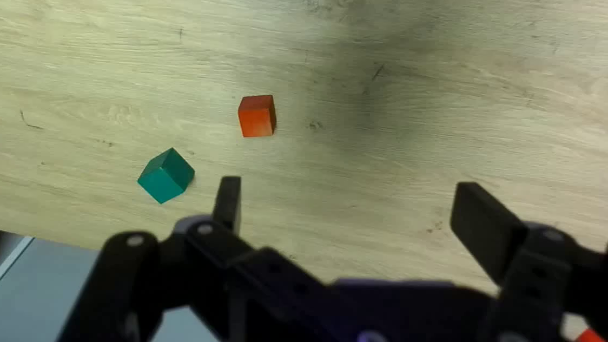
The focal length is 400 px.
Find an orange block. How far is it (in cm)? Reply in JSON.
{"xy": [255, 110], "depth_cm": 49.1}
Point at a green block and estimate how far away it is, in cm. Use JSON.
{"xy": [166, 175], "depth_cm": 55.9}
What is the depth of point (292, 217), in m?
0.629
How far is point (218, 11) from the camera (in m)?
0.454
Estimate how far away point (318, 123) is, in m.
0.524
